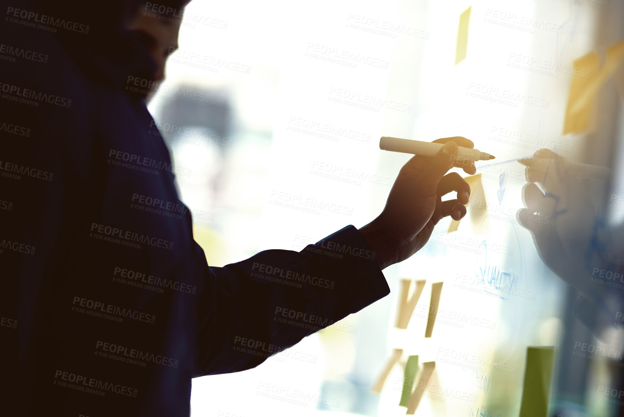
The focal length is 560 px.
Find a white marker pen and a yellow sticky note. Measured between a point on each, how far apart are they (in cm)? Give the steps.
White marker pen: at (429, 148), depth ≈ 59.2 cm
Yellow sticky note: at (576, 92), depth ≈ 61.0 cm
Difference in the image plane ≈ 17.6 cm
Depth difference = 61.0 − 59.2 = 1.8 cm
Straight-line distance = √(difference in the image plane² + depth difference²) = √(17.6² + 1.8²) = 17.7 cm
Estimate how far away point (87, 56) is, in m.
0.442
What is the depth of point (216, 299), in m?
0.560
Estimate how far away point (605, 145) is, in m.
0.584
